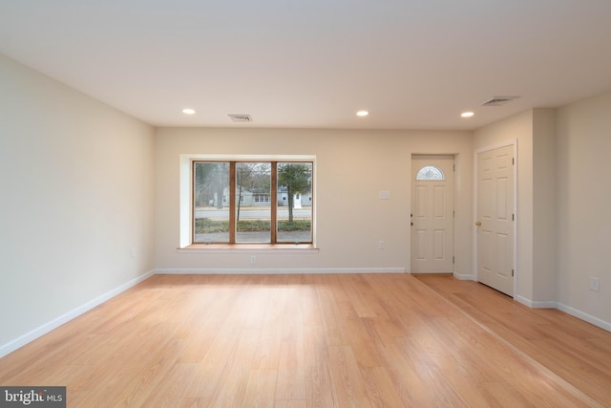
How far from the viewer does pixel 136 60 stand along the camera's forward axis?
2.28 meters

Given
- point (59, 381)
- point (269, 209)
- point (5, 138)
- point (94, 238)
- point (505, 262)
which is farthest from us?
point (269, 209)

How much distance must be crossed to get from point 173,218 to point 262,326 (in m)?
2.70

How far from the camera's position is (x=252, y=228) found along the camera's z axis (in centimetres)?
497

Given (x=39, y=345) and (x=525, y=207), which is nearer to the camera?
(x=39, y=345)

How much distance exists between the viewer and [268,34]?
1.92 meters

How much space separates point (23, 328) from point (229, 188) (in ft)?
10.2

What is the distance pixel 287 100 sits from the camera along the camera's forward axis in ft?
10.4

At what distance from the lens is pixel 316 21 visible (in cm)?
178

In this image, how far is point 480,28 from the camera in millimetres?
1827

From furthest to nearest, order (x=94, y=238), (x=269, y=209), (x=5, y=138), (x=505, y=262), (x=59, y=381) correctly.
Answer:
1. (x=269, y=209)
2. (x=505, y=262)
3. (x=94, y=238)
4. (x=5, y=138)
5. (x=59, y=381)

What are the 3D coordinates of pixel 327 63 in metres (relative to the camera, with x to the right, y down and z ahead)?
(0.19, -1.20, 2.31)

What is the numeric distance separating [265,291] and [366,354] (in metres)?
1.79

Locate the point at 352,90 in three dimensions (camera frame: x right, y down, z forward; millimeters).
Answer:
(502, -1207, 2863)

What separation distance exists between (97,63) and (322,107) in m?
2.29

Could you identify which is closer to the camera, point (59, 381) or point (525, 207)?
point (59, 381)

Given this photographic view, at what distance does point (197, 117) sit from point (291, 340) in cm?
320

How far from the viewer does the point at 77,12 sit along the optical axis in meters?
1.71

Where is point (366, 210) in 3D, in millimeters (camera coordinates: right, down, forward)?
(1028, 113, 4570)

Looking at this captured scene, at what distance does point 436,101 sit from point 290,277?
3205 mm

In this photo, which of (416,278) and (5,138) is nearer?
(5,138)

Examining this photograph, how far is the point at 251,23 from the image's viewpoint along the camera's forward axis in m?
1.80

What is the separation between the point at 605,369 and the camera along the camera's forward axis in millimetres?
2113
